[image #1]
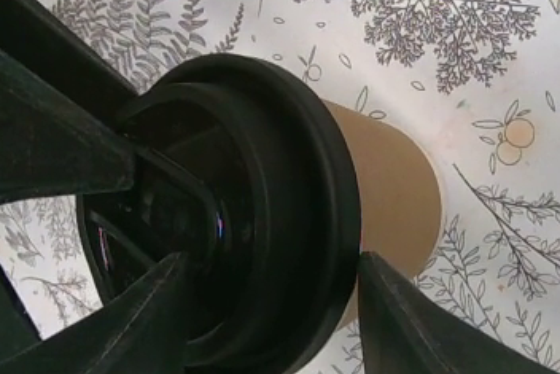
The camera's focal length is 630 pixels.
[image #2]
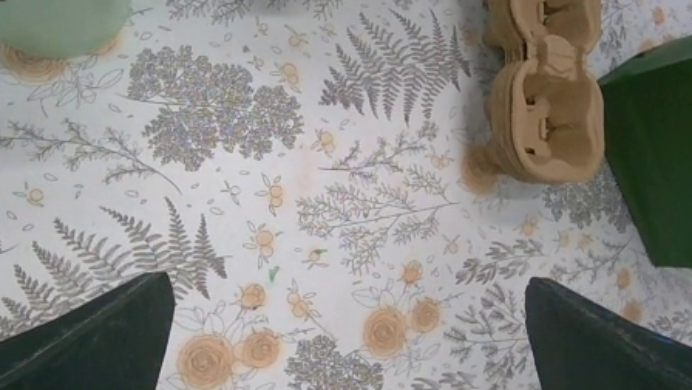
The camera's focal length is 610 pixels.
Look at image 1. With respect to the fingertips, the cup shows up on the right side of the frame.
